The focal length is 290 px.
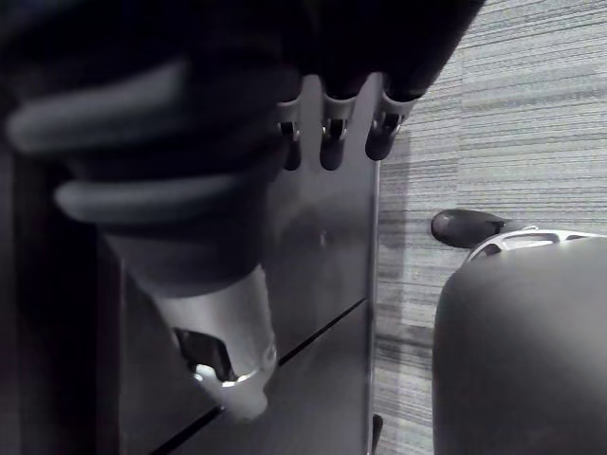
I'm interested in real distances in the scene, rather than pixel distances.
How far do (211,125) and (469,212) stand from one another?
58.4cm

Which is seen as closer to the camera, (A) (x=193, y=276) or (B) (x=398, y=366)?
(A) (x=193, y=276)

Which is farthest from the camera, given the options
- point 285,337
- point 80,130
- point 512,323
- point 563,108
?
point 563,108

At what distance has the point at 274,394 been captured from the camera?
182 mm

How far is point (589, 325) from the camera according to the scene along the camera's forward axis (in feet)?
0.204

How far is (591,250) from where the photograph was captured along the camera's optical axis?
0.085 meters

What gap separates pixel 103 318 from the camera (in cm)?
8.5

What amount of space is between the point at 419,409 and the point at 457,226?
14.92 inches

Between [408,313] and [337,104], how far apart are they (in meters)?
0.554

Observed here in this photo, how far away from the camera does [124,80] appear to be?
0.137ft

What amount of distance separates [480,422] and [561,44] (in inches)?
27.64

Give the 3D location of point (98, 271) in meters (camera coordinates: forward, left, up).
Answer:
(0.081, 0.056, -0.009)

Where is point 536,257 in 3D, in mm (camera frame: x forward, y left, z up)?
(88, -75, -6)

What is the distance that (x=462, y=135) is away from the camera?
554 mm

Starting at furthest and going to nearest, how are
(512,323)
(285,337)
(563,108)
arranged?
(563,108)
(285,337)
(512,323)

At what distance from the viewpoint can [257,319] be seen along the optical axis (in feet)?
0.225

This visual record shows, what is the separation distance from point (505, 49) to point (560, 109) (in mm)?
148

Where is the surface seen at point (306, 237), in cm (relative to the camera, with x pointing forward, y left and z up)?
(22.5, -0.9, 0.1)

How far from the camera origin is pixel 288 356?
201 millimetres

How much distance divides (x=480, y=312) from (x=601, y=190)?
0.594 metres

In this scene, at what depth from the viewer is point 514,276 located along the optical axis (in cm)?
8.4

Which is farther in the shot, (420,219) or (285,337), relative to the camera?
(420,219)

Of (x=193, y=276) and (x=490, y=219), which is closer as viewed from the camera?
(x=193, y=276)
